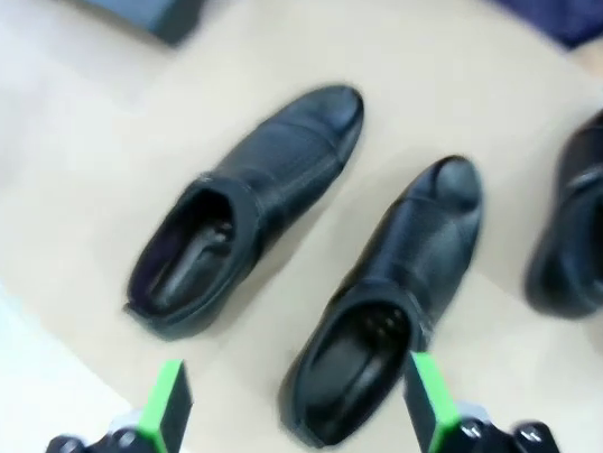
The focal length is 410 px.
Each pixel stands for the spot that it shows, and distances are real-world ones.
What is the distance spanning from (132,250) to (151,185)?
2.55 inches

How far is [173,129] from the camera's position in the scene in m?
0.384

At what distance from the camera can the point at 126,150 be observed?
38.2cm

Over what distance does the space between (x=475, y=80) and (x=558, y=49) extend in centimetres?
14.1

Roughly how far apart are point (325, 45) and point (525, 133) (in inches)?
8.81

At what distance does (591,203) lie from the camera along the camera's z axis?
0.901ft

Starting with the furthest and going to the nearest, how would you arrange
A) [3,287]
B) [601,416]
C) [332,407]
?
[3,287]
[601,416]
[332,407]

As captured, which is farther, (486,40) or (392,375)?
(486,40)

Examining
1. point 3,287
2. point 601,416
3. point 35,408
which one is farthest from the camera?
point 35,408

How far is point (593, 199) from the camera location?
27.5cm

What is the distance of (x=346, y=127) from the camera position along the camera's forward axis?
343mm

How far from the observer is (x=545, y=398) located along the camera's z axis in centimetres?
32.1

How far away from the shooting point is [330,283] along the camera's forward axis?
351 mm

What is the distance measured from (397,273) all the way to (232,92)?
0.793ft

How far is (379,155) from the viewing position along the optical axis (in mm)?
370

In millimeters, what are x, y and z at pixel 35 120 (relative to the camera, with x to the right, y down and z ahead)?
(-308, -129, 396)

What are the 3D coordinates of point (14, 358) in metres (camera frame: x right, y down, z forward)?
(-0.429, 0.191, 0.480)

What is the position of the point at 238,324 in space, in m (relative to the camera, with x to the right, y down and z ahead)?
(-0.055, 0.085, 0.347)

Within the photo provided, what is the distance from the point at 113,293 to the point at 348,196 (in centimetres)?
23.7

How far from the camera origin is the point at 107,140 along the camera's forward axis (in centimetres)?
38.5

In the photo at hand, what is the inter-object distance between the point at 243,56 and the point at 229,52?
0.017 metres

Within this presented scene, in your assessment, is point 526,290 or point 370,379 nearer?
point 370,379
